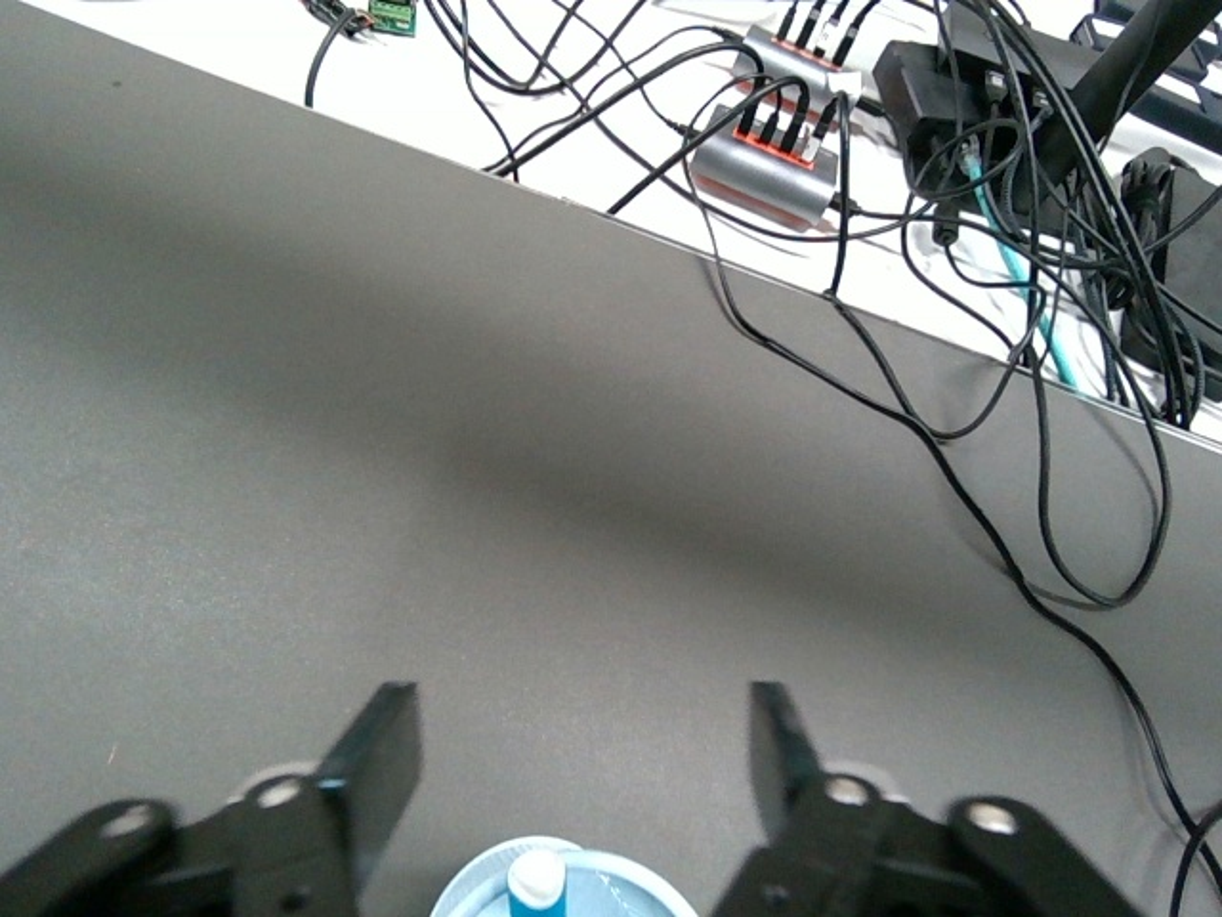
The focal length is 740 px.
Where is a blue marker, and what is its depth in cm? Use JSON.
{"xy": [537, 883], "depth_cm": 19.3}
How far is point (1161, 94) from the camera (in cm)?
62.8
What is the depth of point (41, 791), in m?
0.266
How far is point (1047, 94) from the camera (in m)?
0.461
